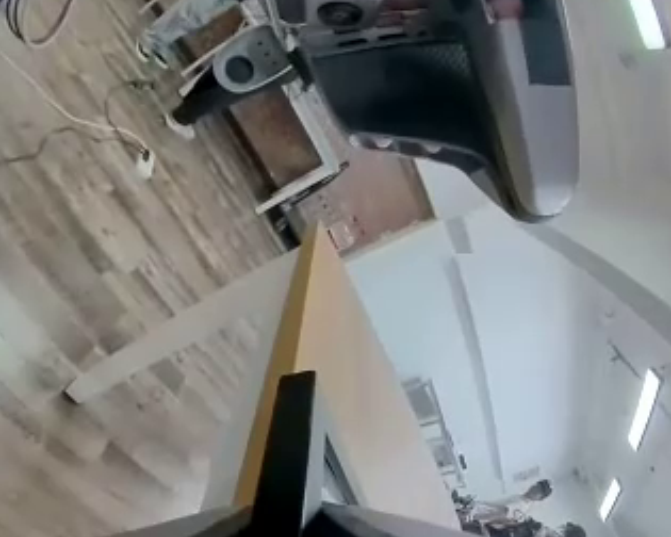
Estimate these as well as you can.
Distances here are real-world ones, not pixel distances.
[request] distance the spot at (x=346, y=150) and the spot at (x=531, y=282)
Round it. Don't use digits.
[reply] Two hundred fifty-four centimetres
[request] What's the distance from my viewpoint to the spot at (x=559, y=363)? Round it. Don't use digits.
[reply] Four hundred one centimetres
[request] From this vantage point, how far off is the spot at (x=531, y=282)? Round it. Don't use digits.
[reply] Three hundred sixty-one centimetres
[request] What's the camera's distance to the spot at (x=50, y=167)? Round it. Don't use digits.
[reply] Eighty-eight centimetres
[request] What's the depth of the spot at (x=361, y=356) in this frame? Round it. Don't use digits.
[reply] Forty-seven centimetres
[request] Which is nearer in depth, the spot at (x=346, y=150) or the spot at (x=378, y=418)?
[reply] The spot at (x=378, y=418)
